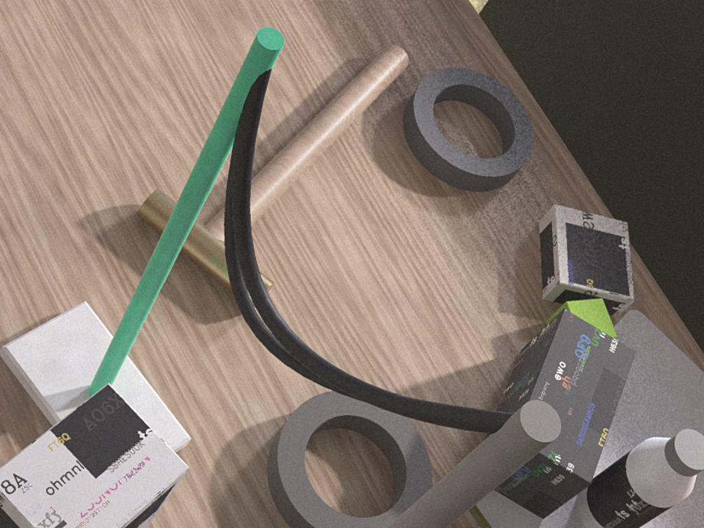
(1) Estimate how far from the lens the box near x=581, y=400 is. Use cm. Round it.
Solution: 98
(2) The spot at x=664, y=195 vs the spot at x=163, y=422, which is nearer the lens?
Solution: spot at x=163, y=422
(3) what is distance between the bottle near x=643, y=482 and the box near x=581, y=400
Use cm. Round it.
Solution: 7
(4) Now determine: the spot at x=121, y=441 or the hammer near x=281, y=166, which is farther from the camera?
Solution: hammer near x=281, y=166
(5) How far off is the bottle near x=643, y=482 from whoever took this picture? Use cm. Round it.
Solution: 95
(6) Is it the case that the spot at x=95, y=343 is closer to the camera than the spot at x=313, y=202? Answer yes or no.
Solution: yes
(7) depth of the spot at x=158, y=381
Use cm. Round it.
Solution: 95
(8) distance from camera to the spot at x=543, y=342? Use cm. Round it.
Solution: 102
